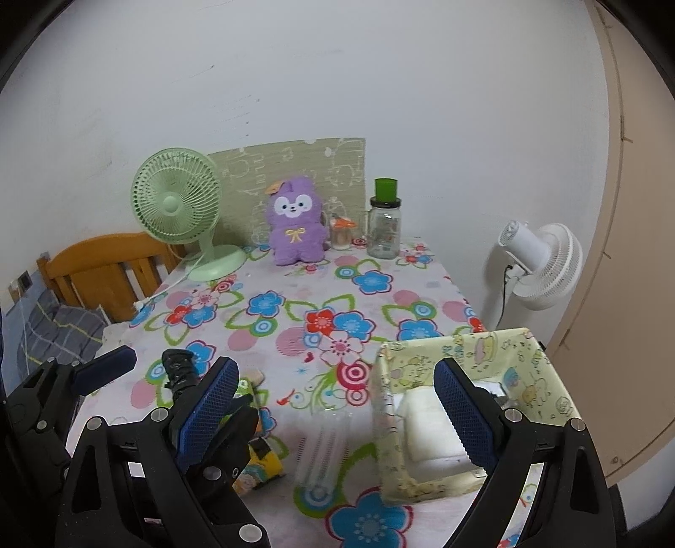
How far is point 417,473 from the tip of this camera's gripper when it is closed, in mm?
193

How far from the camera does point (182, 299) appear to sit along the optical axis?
0.519 metres

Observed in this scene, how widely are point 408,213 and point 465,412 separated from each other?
27.72 inches

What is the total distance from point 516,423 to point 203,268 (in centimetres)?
66.5

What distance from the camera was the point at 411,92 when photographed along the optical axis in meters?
0.516

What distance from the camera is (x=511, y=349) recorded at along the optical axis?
0.269 metres

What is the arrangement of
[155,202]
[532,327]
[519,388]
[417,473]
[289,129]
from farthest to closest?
1. [532,327]
2. [289,129]
3. [155,202]
4. [519,388]
5. [417,473]

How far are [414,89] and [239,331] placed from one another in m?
0.713

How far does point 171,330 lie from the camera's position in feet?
1.398

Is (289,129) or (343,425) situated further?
(289,129)

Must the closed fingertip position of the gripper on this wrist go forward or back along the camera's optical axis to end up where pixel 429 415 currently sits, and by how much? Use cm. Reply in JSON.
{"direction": "forward", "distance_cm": 11.3}

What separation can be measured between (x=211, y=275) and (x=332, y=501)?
54.6cm

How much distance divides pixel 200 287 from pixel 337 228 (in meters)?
0.366

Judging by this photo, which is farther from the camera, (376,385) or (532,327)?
(532,327)

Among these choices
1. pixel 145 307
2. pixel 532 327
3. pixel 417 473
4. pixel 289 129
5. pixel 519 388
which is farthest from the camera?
pixel 532 327

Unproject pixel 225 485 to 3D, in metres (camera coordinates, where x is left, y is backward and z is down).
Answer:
(0.039, -0.067, 0.070)

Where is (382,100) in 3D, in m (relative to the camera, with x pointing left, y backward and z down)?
(-0.122, -0.533, -0.487)

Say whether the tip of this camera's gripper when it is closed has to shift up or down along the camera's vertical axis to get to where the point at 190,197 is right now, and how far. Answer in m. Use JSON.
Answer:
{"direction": "up", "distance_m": 0.218}

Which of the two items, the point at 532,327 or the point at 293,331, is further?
the point at 532,327

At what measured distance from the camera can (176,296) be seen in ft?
1.734

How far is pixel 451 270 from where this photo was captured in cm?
82.2

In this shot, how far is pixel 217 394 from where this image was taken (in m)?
0.089

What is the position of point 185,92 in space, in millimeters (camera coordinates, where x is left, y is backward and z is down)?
(407, -465, -535)

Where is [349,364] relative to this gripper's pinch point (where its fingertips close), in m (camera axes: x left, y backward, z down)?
(-0.019, -0.235, 0.072)

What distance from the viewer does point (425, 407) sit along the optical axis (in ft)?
0.819

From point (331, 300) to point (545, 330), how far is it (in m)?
1.284

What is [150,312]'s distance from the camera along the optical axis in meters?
0.478
